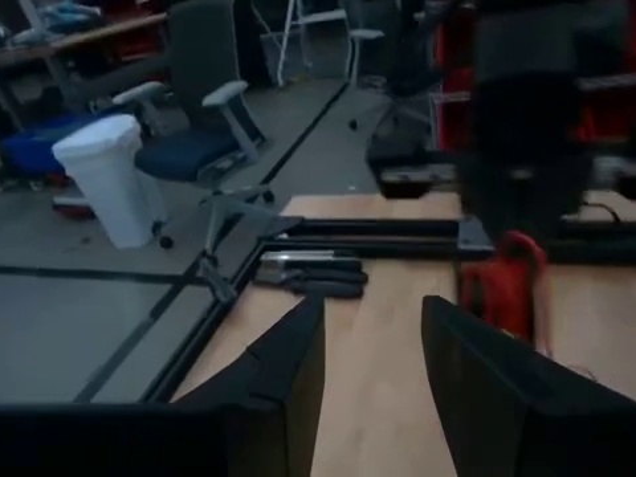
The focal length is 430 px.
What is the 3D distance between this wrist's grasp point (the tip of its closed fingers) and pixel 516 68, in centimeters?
15.7

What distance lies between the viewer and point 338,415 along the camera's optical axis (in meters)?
0.406

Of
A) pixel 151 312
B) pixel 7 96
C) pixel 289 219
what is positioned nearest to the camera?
pixel 289 219

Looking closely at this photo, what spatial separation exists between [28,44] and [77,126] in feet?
2.620

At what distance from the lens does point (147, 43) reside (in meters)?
3.637

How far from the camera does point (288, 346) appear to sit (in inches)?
2.99

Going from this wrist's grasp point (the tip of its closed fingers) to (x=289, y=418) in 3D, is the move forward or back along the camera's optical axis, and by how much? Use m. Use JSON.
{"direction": "back", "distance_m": 0.041}

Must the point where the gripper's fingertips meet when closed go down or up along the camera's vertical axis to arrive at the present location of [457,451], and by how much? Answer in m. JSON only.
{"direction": "down", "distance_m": 0.021}

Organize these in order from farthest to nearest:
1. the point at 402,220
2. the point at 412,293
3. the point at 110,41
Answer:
the point at 110,41, the point at 402,220, the point at 412,293

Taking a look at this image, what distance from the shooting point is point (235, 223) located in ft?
7.768

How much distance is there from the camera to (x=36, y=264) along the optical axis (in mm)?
2452

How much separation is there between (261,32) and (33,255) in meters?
3.448

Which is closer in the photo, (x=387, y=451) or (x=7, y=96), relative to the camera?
(x=387, y=451)

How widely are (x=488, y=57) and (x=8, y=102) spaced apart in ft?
12.464

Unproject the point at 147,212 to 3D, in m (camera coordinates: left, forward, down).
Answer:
(0.925, 2.372, -0.140)

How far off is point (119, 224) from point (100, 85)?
1.400 m

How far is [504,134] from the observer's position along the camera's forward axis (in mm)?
235

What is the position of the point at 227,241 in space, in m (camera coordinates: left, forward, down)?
(0.464, 2.230, 0.018)

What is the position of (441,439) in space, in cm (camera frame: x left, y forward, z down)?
(-10.8, 36.5, 17.4)

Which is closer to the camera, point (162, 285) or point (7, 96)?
point (162, 285)

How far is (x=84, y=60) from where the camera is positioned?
3406 mm

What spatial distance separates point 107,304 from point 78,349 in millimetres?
269

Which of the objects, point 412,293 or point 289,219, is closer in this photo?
point 412,293

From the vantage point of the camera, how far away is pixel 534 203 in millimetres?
229

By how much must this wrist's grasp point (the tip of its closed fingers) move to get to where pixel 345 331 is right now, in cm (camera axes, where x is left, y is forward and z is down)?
(-1.7, 38.5, 8.8)

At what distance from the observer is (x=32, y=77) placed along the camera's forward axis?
3275mm

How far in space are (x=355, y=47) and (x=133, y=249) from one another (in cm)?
185.2
